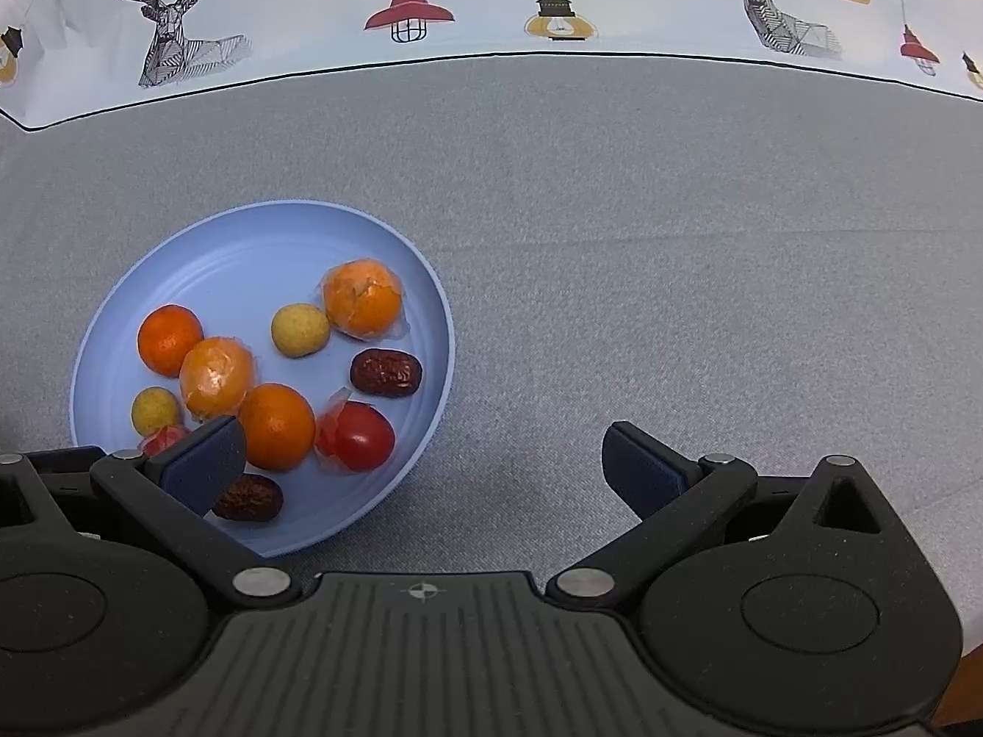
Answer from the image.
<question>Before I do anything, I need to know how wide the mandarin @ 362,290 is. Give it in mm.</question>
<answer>37 millimetres</answer>
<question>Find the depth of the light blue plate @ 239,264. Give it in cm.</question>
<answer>30.8 centimetres</answer>
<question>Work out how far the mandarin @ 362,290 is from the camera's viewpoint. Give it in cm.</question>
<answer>25.3 centimetres</answer>
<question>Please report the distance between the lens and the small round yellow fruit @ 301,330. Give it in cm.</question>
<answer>25.8 centimetres</answer>
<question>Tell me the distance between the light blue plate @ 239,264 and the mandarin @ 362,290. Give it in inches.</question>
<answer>3.8 inches</answer>
